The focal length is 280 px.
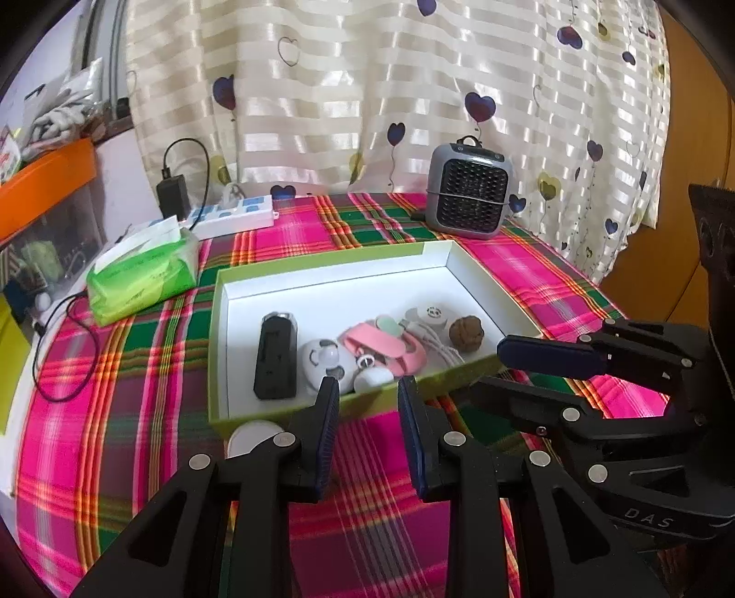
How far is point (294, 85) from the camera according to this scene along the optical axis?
0.318m

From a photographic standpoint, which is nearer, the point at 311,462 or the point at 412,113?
the point at 311,462

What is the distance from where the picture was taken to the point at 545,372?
0.123 meters

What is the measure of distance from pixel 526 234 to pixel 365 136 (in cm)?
33.3

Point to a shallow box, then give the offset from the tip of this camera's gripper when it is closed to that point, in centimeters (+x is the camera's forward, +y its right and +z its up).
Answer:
(322, 263), offset (13.0, -4.2, 8.0)

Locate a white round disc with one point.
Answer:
(255, 437)

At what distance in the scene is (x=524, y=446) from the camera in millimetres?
161

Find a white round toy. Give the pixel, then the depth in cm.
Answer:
[322, 361], 18.1 cm

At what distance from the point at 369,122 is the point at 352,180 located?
117 mm

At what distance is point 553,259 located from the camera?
0.382m

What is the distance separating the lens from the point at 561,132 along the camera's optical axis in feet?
1.492

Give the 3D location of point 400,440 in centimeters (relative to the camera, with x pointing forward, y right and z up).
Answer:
(16.6, 2.1, -8.2)

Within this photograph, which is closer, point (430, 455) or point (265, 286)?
point (430, 455)

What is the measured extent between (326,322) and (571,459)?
0.204 metres

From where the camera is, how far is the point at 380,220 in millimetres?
406

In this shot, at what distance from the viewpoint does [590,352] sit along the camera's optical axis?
103mm

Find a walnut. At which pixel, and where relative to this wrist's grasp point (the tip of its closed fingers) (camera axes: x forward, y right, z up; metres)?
(466,334), offset (0.078, 0.077, 0.018)

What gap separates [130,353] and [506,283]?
0.409 m

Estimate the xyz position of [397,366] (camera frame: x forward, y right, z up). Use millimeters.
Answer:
(189, 20, -37)

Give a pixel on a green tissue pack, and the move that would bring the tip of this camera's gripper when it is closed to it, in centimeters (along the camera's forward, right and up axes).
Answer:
(143, 272), offset (9.7, -23.7, 7.7)

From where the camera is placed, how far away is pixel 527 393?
0.098 metres
